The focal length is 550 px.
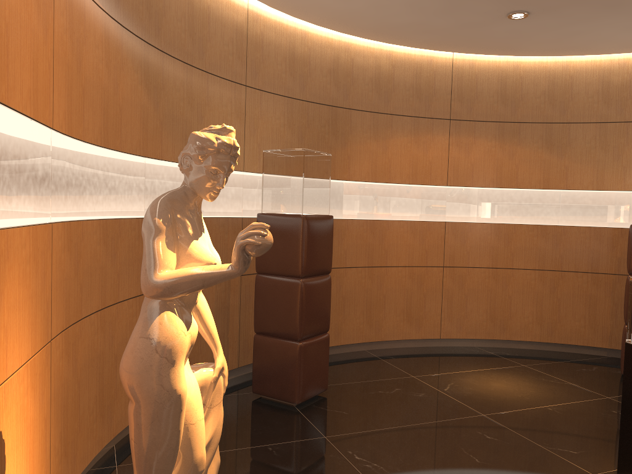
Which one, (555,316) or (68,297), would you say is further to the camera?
(555,316)

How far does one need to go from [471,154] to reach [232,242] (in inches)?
120

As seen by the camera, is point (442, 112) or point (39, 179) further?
point (442, 112)

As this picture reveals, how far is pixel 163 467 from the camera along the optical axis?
1.81 metres

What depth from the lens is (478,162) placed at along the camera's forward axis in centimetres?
622

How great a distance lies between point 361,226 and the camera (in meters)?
5.88

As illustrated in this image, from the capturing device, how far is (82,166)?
280 centimetres

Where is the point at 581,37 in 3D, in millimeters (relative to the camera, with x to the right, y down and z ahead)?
(2614, -1958, 5384)

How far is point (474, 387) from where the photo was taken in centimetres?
490

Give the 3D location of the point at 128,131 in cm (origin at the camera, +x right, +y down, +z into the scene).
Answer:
(-116, -65, 340)

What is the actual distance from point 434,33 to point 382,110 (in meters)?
0.93

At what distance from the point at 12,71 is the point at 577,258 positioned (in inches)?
233

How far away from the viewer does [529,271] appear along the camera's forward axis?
627cm

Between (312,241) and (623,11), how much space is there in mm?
3313

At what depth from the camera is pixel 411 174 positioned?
6.08 meters

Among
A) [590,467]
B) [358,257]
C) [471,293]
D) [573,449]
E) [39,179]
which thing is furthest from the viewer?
[471,293]

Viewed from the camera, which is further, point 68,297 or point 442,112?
point 442,112

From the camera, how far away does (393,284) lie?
6.09 m

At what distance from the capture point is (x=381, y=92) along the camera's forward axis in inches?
232

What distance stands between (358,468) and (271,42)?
366 cm

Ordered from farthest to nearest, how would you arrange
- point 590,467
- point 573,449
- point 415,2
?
point 415,2 → point 573,449 → point 590,467

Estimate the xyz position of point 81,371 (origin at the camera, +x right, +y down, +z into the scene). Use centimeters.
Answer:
(-123, 70, 287)

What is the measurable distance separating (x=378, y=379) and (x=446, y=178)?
2468mm
